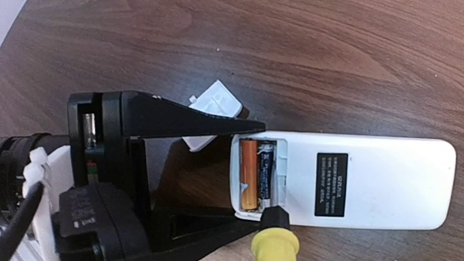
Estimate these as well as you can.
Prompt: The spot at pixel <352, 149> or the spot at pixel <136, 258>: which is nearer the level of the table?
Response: the spot at pixel <352, 149>

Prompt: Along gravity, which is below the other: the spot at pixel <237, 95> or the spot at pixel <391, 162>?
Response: the spot at pixel <237, 95>

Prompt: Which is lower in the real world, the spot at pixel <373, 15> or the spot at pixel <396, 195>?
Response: the spot at pixel <373, 15>

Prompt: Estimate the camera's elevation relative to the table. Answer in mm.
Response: 184mm

